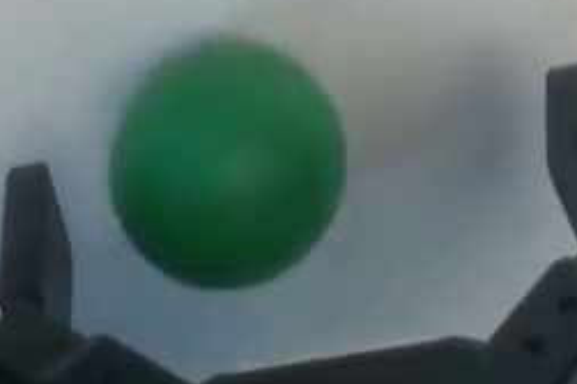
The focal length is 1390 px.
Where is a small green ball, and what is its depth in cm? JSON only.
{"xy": [231, 162], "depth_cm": 23.2}
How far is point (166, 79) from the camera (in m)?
0.242
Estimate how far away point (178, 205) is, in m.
0.237
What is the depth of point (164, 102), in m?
0.238
